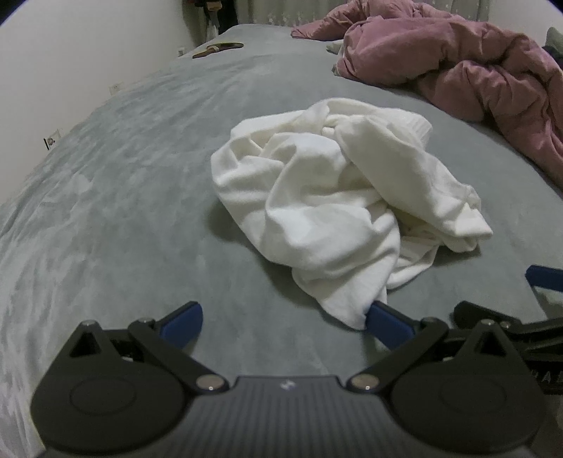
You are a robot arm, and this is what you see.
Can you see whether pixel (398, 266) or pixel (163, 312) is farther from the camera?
pixel (398, 266)

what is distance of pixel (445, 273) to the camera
approximately 0.17 m

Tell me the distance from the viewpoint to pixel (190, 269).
approximately 0.17 m

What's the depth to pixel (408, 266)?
approximately 0.17 m

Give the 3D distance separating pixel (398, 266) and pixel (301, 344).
approximately 0.08 m

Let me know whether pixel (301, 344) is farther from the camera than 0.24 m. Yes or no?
no

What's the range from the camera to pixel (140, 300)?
approximately 0.15 m

